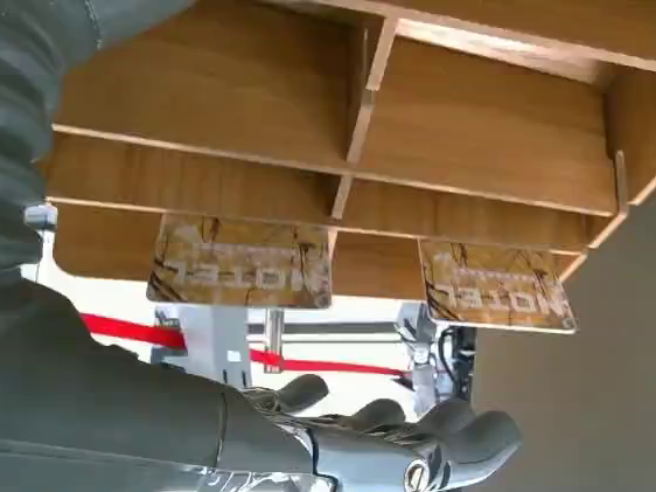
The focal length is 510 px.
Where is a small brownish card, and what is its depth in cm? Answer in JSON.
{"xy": [492, 285], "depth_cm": 18.8}
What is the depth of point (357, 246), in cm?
22.8
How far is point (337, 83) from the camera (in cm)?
17.7
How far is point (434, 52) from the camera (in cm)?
18.8
